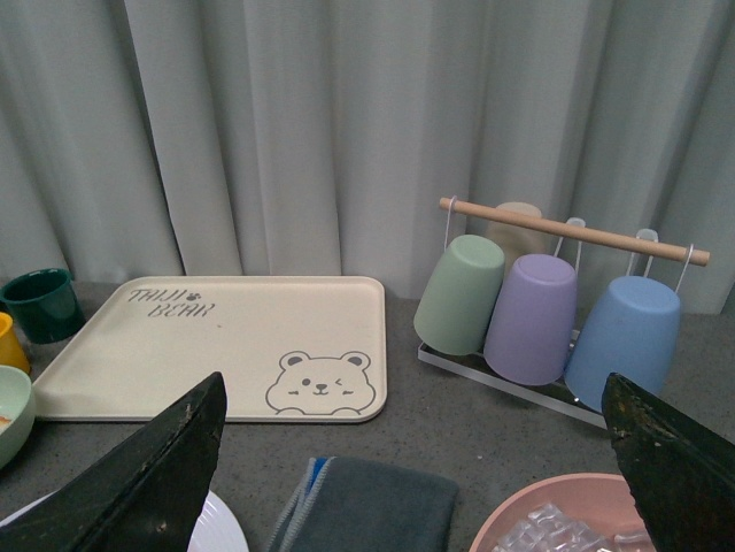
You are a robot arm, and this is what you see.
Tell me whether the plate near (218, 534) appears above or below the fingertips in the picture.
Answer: below
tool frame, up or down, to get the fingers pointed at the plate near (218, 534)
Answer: down
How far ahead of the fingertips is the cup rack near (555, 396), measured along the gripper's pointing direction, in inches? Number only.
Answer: 11
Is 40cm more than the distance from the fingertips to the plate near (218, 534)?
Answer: yes
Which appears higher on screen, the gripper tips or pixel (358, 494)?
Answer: the gripper tips
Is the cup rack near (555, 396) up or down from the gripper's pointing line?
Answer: down
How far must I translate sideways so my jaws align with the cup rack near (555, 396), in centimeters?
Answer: right by 18
